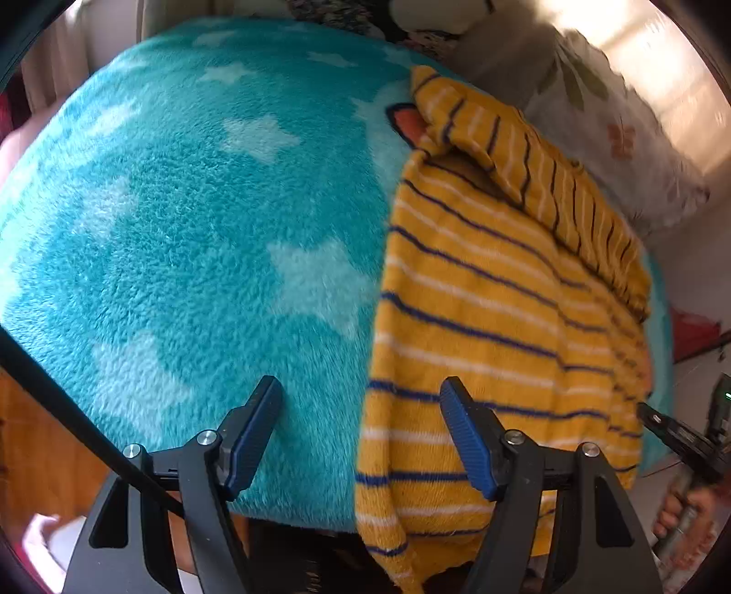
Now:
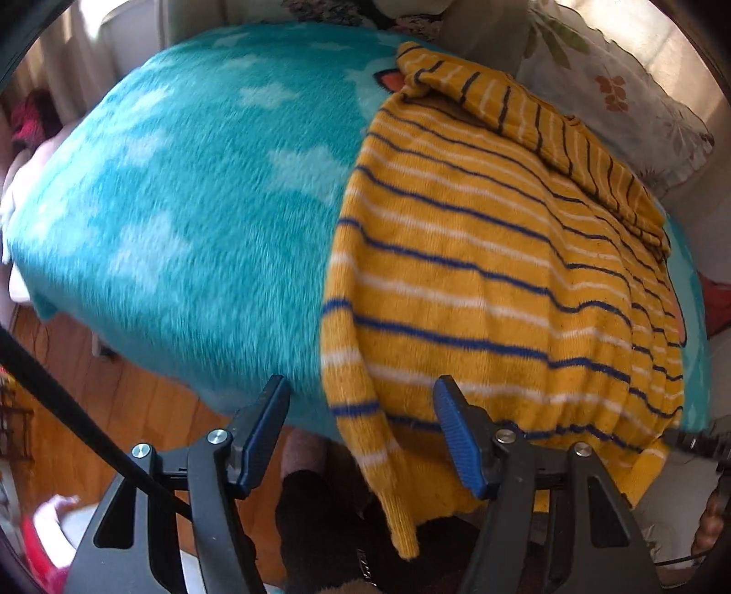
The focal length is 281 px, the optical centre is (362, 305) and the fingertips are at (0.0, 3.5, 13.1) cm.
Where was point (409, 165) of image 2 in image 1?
[436, 275]
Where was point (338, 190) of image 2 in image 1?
[360, 315]
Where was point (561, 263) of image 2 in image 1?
[560, 368]
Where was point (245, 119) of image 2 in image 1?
[233, 178]
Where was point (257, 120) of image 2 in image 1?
[249, 181]
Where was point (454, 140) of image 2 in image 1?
[478, 225]
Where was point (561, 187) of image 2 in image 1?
[569, 270]
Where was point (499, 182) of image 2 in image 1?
[520, 288]
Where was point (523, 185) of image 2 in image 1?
[541, 285]
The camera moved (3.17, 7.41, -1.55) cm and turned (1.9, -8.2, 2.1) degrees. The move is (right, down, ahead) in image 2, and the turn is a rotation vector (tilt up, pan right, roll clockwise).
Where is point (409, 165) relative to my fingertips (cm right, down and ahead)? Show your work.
Match in image 1: (436, 275)
Lens distortion: too large to triangulate
Depth by eye ≈ 15.8 cm
Right of the camera ≈ 2.9 cm
Down from the camera ≈ -8.7 cm
Offset = (right, down, depth) − fingertips = (2.9, -8.7, 15.8) − (0.0, 3.5, 13.1) = (2.9, -12.2, 2.7) cm
Between the fingers? no
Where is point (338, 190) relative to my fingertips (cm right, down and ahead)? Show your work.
Match in image 1: (360, 315)
Lens distortion: small
Corrected for the turn = (360, 315) rotated by (-1.9, 8.2, -2.1) degrees = (401, 324)
Shift in y = 324 − 190 = 134 px
Pixels from centre = 324 − 305 = 19 px
Depth = (focal length × move down − pixels from centre × move ahead) / shift = (281 × 7.41 − 19 × (-1.55)) / 134 = (2082.21 − (-29.45)) / 134 = 2111.66 / 134 = 15.8 cm
Right of the camera ≈ -1.4 cm
Down from the camera ≈ -6.8 cm
Offset = (right, down, depth) − fingertips = (-1.4, -6.8, 15.8) − (0.0, 3.5, 13.1) = (-1.4, -10.3, 2.7) cm
Between the fingers? no
